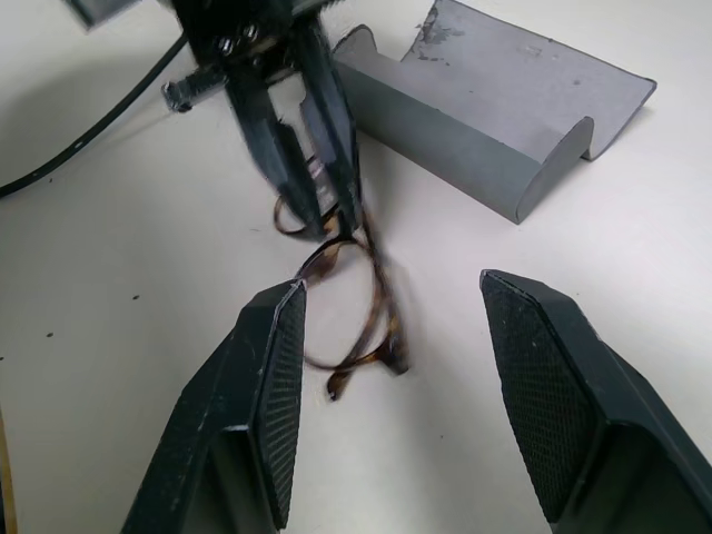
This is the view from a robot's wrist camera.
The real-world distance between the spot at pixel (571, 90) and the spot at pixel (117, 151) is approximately 26.5 cm.
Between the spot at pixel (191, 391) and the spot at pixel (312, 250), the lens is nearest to the spot at pixel (191, 391).
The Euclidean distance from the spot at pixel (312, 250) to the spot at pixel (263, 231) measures 2.7 cm.
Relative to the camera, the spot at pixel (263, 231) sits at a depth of 20.8 cm.
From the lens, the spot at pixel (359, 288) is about 18.6 cm away.
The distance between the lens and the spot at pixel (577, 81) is 25.6 cm.
